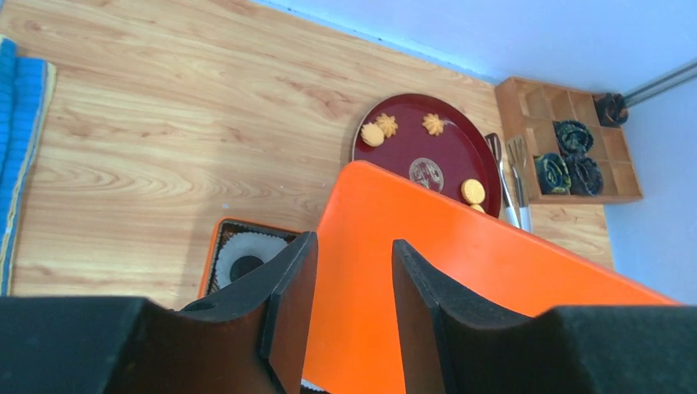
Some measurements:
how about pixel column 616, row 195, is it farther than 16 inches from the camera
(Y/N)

Y

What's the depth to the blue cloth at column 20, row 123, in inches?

That's 15.3 inches.

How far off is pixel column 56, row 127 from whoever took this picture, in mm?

417 millimetres.

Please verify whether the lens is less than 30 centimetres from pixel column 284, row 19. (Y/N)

N

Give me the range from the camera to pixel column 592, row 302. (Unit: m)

The depth is 0.240 metres.

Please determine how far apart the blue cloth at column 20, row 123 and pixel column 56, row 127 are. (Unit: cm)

That's roughly 3.2 centimetres.

